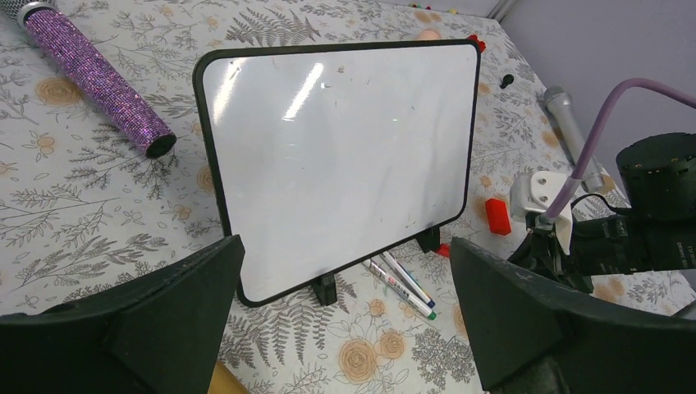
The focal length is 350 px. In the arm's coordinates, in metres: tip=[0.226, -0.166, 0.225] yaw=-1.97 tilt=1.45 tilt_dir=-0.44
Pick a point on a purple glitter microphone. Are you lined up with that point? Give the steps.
Purple glitter microphone: pixel (59, 38)
Where the gripper would land if it went straight down: (261, 341)
Error right in the image: about -0.243 m
Error up in the image: about 0.256 m
Image right, in the arm's axes = (cos(yaw), sin(yaw)) = (cos(-1.97), sin(-1.97)) = (-0.389, -0.921)
Image up, in the arm's axes = (-sin(yaw), cos(yaw)) = (0.921, -0.389)
Move = error right * image right + error up * image up = -0.243 * (-0.389, -0.921) + 0.256 * (0.921, -0.389) = (0.330, 0.124) m
Target = tip + move = (0.226, -0.166) + (0.330, 0.124) = (0.556, -0.042) m
Length of the move = sqrt(0.330^2 + 0.124^2) = 0.353 m
Lined up (within 0.02 m)? 0.353 >= 0.02, so no
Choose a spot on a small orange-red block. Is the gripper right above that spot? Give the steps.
Small orange-red block: pixel (496, 209)
Where the gripper would land if it went straight down: (261, 341)
Error right in the image: about 0.303 m
Error up in the image: about 0.196 m
Image right, in the arm's axes = (cos(yaw), sin(yaw)) = (cos(-1.97), sin(-1.97)) = (-0.389, -0.921)
Image up, in the arm's axes = (-sin(yaw), cos(yaw)) = (0.921, -0.389)
Move = error right * image right + error up * image up = 0.303 * (-0.389, -0.921) + 0.196 * (0.921, -0.389) = (0.063, -0.355) m
Target = tip + move = (0.226, -0.166) + (0.063, -0.355) = (0.289, -0.521) m
Length of the move = sqrt(0.063^2 + (-0.355)^2) = 0.361 m
Lined up (within 0.02 m)? 0.361 >= 0.02, so no
